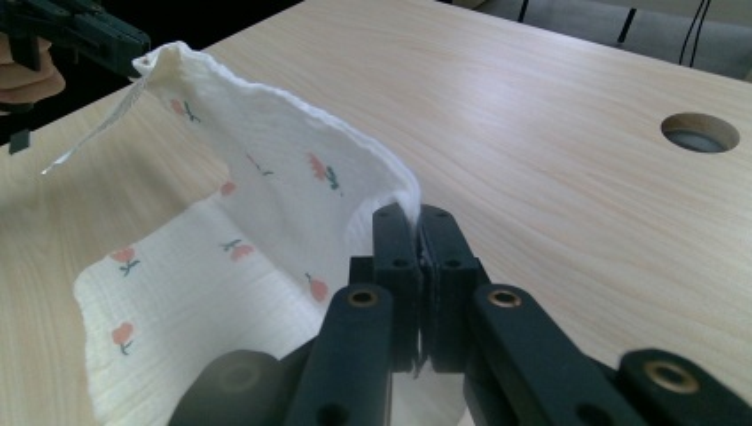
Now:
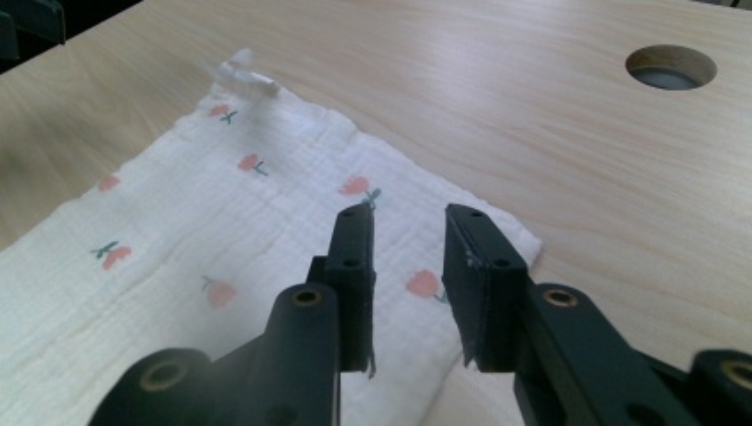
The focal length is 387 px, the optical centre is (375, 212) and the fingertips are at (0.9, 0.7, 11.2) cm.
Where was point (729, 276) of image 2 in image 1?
[739, 307]
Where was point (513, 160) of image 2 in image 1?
[561, 200]
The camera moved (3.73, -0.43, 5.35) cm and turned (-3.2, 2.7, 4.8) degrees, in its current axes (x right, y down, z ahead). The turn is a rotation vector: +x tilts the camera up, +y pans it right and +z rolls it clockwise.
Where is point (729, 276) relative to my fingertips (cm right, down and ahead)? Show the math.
In image 1: (739, 307)
Lens distortion: small
Corrected for the turn = (739, 307) rotated by (3.2, -2.7, -4.8) degrees = (708, 253)
Disparity in y = 253 − 276 = -23 px
Pixels from centre = 253 − 212 = 41 px
Depth = (focal length × move down − pixels from centre × move ahead) ÷ disparity = (387 × (-0.43) − 41 × 5.35) ÷ (-23) = (-166.41 − 219.35) ÷ (-23) = -385.76 ÷ (-23) = 16.8 cm
Right of the camera ≈ 15.6 cm
Down from the camera ≈ 2.8 cm
Offset = (right, down, depth) − fingertips = (15.6, 2.8, 16.8) − (0.9, 0.7, 11.2) = (14.7, 2.1, 5.6) cm
Between the fingers? no
